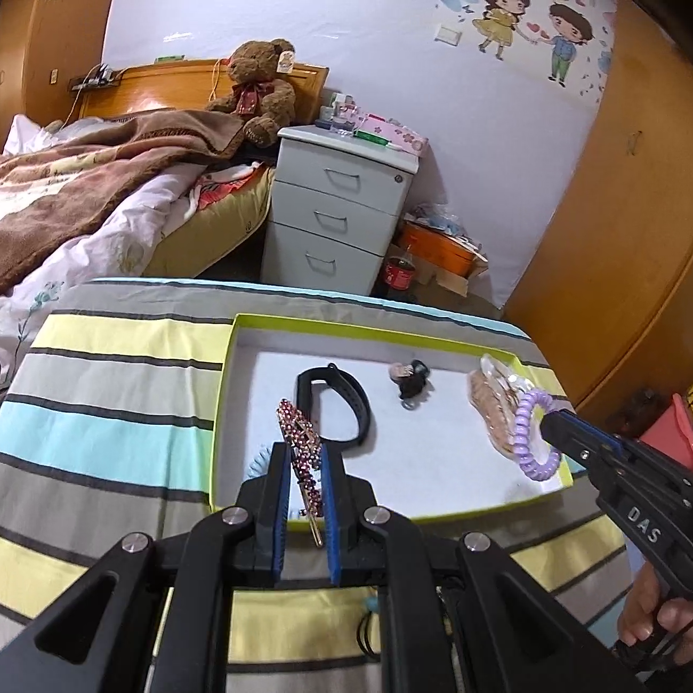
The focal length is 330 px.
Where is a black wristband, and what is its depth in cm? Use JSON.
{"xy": [345, 394], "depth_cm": 24.3}
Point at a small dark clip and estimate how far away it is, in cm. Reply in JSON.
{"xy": [410, 379], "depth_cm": 25.7}
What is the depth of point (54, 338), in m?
0.230
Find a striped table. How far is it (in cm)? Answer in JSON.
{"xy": [106, 383], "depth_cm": 21.5}
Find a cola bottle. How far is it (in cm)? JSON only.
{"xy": [398, 271], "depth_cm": 105.3}
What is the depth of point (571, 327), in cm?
72.5
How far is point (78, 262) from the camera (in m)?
0.393
